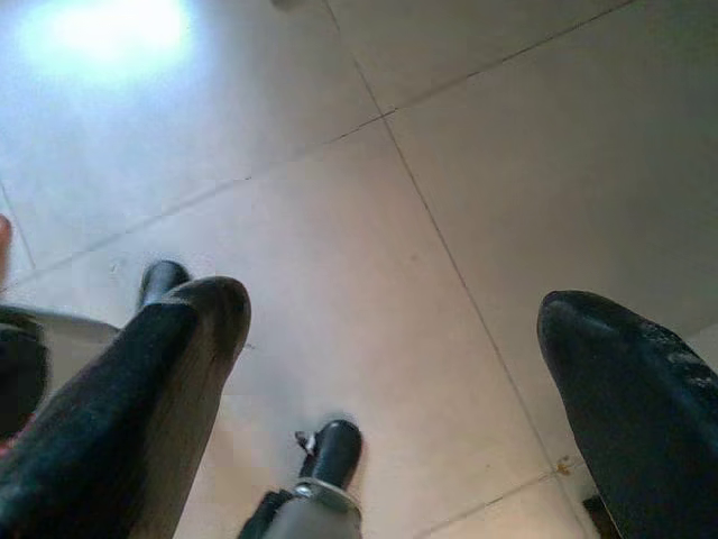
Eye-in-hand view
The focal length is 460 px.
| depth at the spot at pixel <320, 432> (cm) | 65 |
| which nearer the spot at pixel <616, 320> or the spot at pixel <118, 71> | spot at pixel <616, 320> |
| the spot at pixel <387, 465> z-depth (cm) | 65 |
